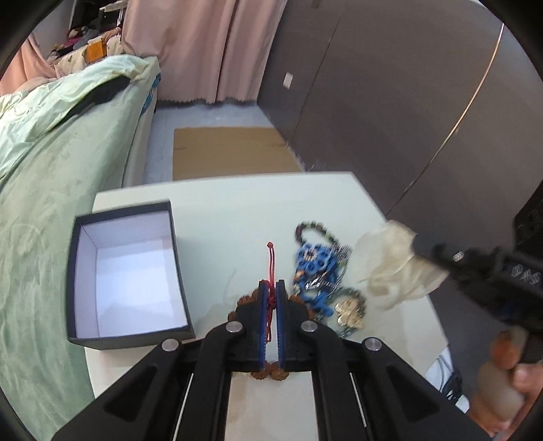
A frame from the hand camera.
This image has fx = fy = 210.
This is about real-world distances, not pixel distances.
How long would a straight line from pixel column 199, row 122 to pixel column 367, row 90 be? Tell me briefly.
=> Roughly 105.9 cm.
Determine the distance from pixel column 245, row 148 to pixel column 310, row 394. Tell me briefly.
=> That's roughly 118.1 cm.
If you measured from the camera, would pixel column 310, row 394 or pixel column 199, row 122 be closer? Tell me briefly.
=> Should be pixel column 310, row 394.
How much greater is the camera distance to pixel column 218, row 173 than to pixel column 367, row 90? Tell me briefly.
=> Around 33.1 cm deeper.
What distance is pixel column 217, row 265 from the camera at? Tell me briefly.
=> Approximately 21.7 cm.
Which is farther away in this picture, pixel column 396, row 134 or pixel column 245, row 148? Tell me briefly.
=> Pixel column 245, row 148 is more distant.
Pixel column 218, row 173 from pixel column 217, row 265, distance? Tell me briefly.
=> They're about 82.6 cm apart.
